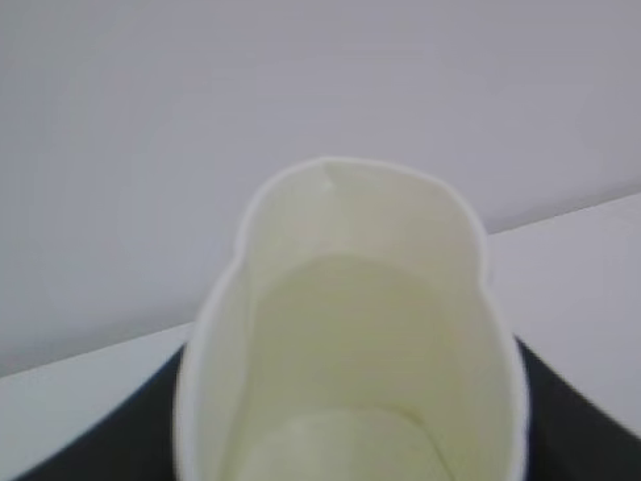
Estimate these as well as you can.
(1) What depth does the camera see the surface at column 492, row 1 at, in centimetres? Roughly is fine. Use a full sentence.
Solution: The picture puts the surface at column 492, row 1 at a depth of 46 cm.
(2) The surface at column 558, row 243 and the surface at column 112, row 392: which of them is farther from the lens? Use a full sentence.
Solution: Comparing the surface at column 558, row 243 with the surface at column 112, row 392, the object at greater depth is the surface at column 558, row 243.
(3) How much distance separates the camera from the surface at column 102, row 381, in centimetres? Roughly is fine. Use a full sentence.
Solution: The distance between the lens and the surface at column 102, row 381 is 44 cm.
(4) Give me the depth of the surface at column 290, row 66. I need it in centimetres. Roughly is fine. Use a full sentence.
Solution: Seen from the camera, the surface at column 290, row 66 lies at a depth of 42 cm.
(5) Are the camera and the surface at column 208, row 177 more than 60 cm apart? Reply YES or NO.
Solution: NO
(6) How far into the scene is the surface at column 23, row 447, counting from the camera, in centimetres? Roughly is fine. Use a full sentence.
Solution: The surface at column 23, row 447 sits 39 cm from the camera.
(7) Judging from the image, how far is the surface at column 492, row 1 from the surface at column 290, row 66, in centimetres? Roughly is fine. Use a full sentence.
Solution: The surface at column 290, row 66 lies at a distance from the surface at column 492, row 1 of about 16 cm.
